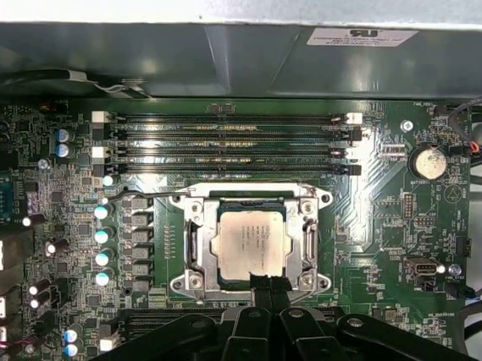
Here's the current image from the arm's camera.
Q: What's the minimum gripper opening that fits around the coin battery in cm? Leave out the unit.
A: 2.4
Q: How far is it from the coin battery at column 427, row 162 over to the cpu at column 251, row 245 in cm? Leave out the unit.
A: 12.3
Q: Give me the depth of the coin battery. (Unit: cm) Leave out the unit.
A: 21.2
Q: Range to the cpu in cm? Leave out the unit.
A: 20.8
